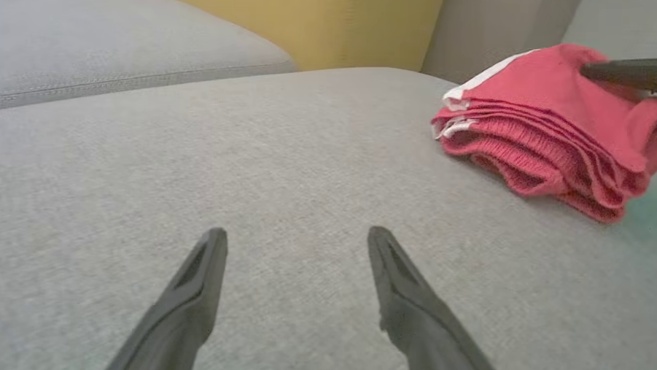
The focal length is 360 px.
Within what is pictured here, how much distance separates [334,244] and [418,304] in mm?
98

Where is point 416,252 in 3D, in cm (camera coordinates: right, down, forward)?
(4.5, 3.5, 18.5)

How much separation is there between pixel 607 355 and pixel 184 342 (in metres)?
0.191

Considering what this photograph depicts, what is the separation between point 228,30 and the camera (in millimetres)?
683

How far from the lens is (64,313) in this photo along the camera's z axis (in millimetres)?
116

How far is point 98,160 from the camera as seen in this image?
19.8 centimetres

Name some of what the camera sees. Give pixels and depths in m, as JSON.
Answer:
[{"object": "garment", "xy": [543, 128], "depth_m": 0.252}]

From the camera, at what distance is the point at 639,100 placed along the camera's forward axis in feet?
0.977

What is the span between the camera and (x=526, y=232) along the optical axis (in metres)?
0.224

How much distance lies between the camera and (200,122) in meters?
0.263

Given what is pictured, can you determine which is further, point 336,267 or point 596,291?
point 596,291

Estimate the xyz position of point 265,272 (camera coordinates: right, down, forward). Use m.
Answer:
(-0.027, 0.038, 0.152)

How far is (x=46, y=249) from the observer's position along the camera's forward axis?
0.451 feet

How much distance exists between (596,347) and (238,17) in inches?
35.92

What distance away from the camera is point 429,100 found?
1.341 feet

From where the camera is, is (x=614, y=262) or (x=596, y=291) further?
(x=614, y=262)

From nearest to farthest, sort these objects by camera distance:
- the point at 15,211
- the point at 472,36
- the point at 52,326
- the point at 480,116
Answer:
1. the point at 52,326
2. the point at 15,211
3. the point at 480,116
4. the point at 472,36

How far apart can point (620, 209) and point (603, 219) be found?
0.012 metres
